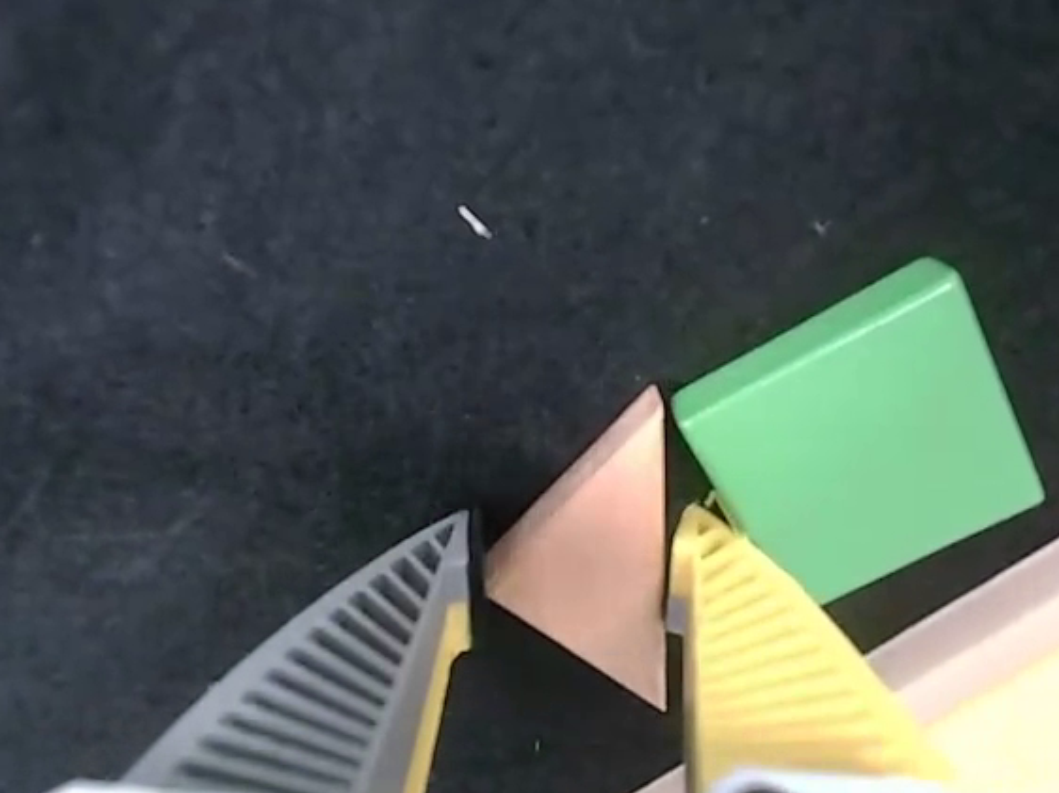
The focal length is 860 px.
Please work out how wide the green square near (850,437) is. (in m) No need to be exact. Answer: Somewhere near 0.04 m.
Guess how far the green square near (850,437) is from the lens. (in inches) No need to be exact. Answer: Maybe 4 in.
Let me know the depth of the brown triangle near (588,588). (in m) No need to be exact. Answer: Depth: 0.12 m.
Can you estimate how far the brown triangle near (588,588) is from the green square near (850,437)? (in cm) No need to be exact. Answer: Roughly 4 cm in a straight line.
